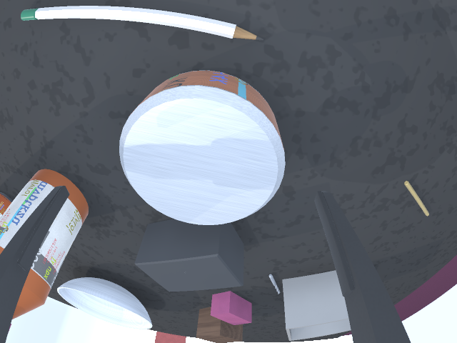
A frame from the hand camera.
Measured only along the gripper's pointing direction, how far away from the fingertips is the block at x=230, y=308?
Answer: 0.033 meters along the approach axis.
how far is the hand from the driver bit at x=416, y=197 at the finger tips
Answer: Roughly 0.194 meters.
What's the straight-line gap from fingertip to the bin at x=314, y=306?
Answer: Around 0.211 meters, I'd say.
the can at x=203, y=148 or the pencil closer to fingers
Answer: The can is the nearer one.
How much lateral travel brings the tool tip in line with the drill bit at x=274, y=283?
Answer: From here, 0.072 meters to the right.
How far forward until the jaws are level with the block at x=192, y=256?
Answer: Around 0.018 meters to go.
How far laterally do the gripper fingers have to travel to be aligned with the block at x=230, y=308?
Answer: 0.022 meters to the right to line up with the block at x=230, y=308.
